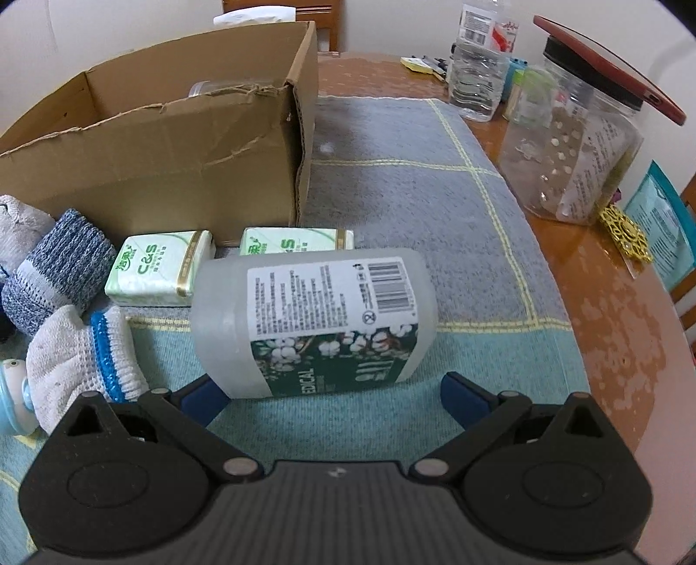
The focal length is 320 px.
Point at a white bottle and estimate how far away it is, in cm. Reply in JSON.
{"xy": [286, 324], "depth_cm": 10.0}
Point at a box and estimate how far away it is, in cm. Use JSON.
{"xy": [119, 146], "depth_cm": 12.1}
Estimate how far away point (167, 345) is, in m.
0.159
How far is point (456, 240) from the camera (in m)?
0.205
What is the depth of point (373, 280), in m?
0.106
